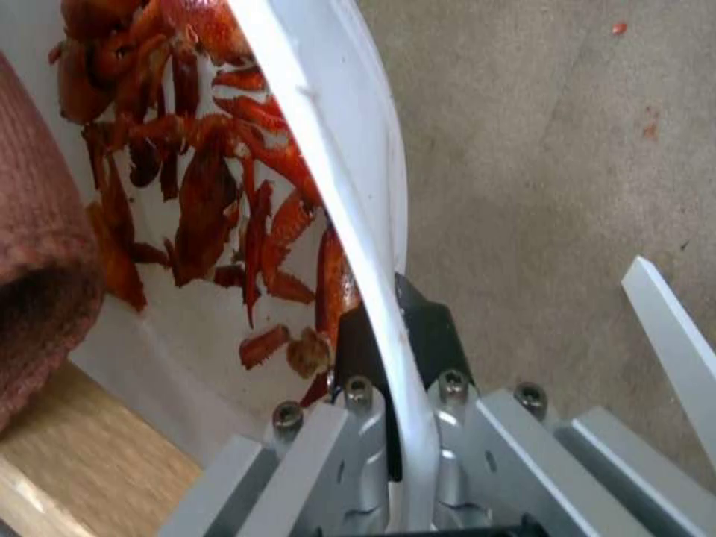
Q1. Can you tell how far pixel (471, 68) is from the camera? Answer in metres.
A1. approximately 0.692 metres

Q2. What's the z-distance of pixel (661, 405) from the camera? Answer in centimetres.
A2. approximately 74.3 centimetres

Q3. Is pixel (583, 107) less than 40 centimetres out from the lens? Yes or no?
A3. no

